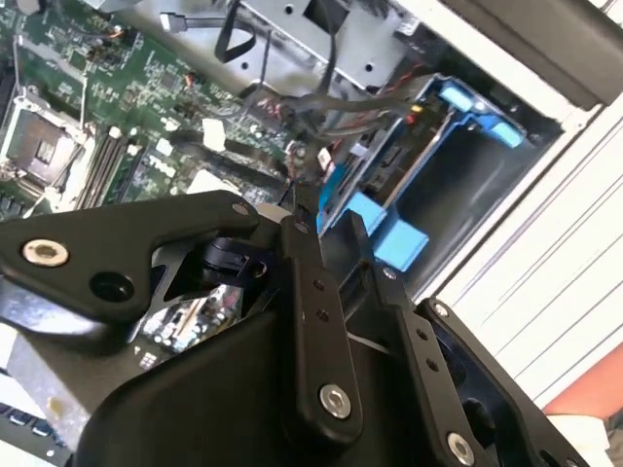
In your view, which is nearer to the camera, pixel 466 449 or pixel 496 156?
pixel 466 449

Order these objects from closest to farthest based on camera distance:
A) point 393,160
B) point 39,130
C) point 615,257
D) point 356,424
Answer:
1. point 356,424
2. point 393,160
3. point 39,130
4. point 615,257

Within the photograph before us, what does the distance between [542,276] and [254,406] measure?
0.41 meters

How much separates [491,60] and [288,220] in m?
0.13

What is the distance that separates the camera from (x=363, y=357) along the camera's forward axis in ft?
0.28

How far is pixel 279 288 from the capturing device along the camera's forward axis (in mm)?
95

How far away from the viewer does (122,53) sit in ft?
1.07

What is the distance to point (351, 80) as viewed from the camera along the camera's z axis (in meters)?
0.25

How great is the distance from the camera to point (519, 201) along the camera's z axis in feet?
0.65

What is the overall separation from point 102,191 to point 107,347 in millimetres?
327

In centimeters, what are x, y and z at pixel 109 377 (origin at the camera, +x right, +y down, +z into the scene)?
(-3.4, 2.4, 6.4)

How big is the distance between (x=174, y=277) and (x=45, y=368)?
3.6 centimetres

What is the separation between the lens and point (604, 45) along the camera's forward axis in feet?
0.56

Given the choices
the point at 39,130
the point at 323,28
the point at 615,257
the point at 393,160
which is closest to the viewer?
the point at 393,160

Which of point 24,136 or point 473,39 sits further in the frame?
point 24,136

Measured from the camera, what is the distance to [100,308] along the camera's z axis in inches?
2.45

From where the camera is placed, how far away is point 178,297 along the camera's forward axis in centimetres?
9.6

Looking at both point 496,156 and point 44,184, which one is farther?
point 44,184

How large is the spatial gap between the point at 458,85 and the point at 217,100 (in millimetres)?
213

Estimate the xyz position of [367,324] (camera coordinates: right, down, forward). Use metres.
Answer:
(0.015, 0.025, 0.104)

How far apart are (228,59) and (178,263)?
0.23 meters

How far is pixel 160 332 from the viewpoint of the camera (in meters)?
0.42

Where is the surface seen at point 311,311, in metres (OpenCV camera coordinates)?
(0.000, 0.017, 0.082)
